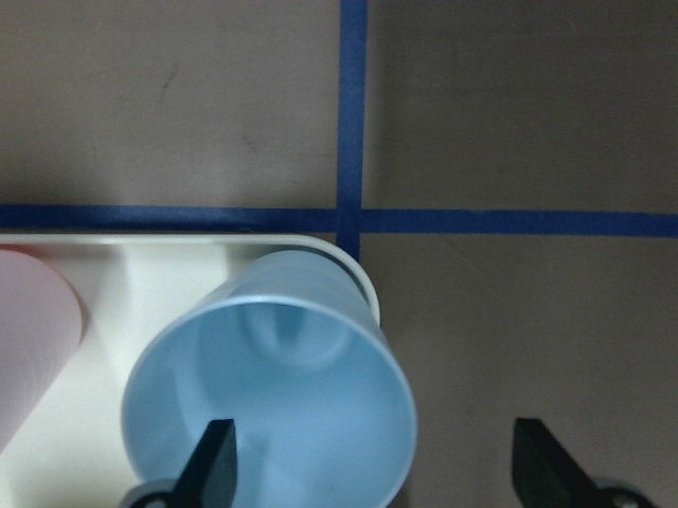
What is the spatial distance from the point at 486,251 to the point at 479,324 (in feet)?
0.107

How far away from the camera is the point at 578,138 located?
19.1 cm

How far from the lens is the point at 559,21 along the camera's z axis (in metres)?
0.179

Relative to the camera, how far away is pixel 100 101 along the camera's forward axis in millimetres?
186

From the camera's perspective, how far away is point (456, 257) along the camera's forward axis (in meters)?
0.204

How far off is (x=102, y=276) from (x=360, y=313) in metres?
0.117

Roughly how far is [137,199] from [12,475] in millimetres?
150

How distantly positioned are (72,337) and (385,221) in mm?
133

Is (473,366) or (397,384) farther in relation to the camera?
(473,366)

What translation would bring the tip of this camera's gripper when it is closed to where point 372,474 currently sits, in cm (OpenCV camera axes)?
(-0.3, 0.7, -1.6)

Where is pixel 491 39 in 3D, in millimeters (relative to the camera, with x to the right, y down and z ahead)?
(55, -80, 181)

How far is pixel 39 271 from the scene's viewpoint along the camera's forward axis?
7.42 inches

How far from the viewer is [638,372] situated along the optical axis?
219 millimetres

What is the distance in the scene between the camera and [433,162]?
193mm

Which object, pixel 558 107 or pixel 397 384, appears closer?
pixel 397 384

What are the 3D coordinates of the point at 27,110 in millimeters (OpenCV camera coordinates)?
(-120, -56, 186)

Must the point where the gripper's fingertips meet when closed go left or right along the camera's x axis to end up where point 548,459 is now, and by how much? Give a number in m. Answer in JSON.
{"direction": "right", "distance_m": 0.039}

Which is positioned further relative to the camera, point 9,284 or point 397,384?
point 9,284

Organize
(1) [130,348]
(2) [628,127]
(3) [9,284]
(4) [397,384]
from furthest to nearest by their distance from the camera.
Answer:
(1) [130,348]
(2) [628,127]
(3) [9,284]
(4) [397,384]

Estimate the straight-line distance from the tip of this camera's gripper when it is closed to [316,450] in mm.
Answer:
25

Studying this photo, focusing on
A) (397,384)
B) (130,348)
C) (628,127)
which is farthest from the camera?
(130,348)

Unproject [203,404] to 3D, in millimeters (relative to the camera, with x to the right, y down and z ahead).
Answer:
(-47, 51, 169)

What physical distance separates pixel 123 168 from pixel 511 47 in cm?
15.5

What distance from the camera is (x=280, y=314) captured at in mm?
208

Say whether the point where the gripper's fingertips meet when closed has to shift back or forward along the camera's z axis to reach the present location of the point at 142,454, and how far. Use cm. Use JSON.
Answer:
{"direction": "back", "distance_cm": 2.8}

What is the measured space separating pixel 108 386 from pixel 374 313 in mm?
123

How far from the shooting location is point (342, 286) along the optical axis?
0.170 meters
